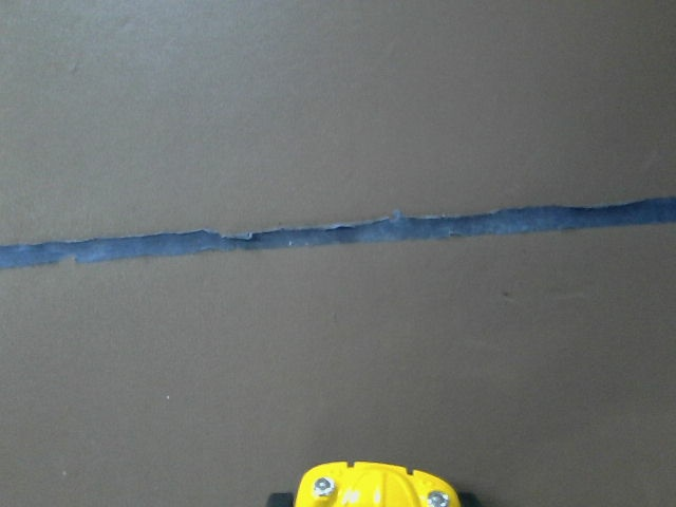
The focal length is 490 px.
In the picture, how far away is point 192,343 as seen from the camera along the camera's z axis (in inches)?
7.09

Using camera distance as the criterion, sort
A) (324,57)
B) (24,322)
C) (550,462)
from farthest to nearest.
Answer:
(324,57) → (24,322) → (550,462)

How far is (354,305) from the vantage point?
0.181 meters

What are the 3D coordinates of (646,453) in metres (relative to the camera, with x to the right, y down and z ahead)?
(0.103, 0.066, 0.164)

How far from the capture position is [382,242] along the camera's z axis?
0.186 metres

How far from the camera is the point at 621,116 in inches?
7.63

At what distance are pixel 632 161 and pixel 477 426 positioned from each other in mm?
117

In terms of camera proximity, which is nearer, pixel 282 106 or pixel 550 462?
pixel 550 462

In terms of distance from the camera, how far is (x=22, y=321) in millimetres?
186

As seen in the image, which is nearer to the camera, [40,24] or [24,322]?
[24,322]

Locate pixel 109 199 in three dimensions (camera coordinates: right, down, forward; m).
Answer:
(-0.092, -0.023, 0.196)

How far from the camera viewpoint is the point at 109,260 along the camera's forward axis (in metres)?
0.190

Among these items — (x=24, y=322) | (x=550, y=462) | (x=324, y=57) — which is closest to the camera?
(x=550, y=462)

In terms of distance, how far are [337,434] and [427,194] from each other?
0.310 feet

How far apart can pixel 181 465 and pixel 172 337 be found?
0.044m

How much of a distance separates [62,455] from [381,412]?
4.47 inches

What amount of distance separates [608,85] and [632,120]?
18 millimetres

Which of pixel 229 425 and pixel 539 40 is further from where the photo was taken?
pixel 539 40

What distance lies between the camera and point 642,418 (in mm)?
166

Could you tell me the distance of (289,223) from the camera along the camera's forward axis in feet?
0.624

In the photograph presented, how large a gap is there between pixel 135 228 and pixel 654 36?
0.225 meters

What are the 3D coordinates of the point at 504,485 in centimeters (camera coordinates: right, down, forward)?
(5.5, 7.6, 16.3)

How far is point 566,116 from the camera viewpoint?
0.195 m
